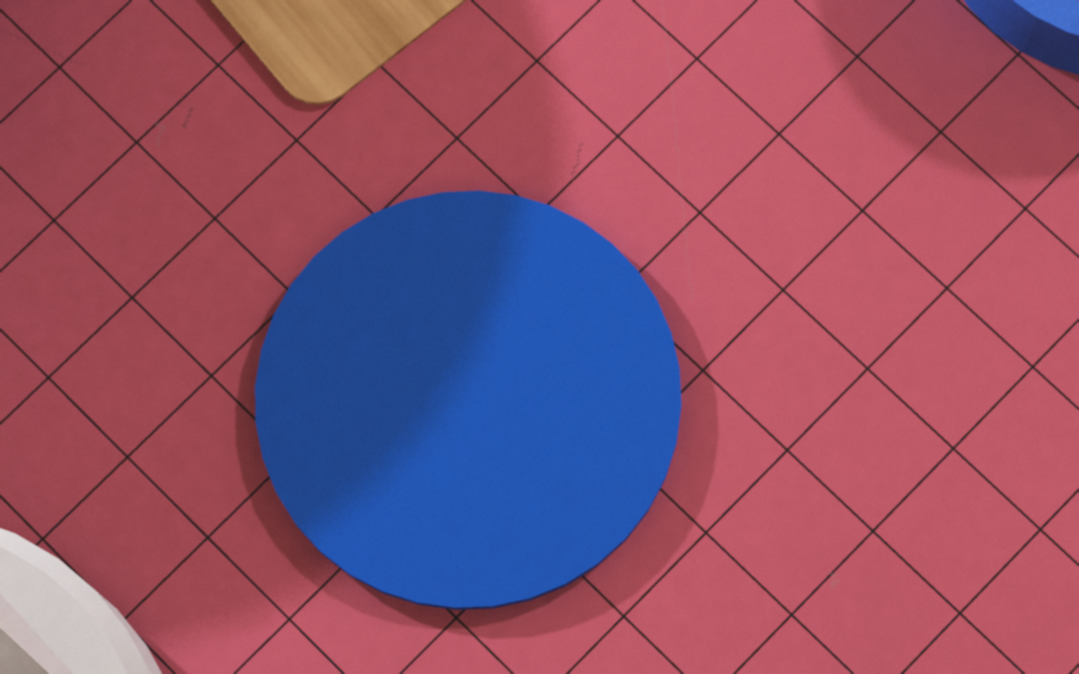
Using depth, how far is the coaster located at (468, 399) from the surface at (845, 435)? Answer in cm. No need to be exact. 9
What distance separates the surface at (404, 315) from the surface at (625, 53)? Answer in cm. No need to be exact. 8
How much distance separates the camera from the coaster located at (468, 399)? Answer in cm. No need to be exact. 65
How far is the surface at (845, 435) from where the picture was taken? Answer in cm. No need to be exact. 65
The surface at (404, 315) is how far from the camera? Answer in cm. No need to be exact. 66
